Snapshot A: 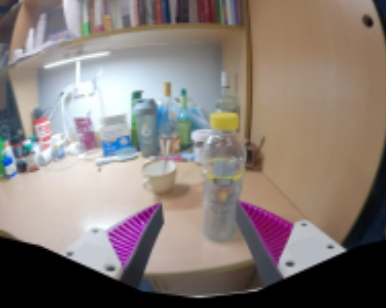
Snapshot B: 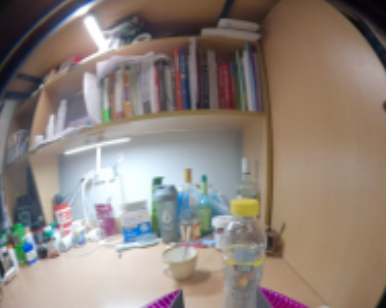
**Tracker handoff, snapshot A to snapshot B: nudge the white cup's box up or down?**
Down

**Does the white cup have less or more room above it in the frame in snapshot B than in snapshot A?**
More

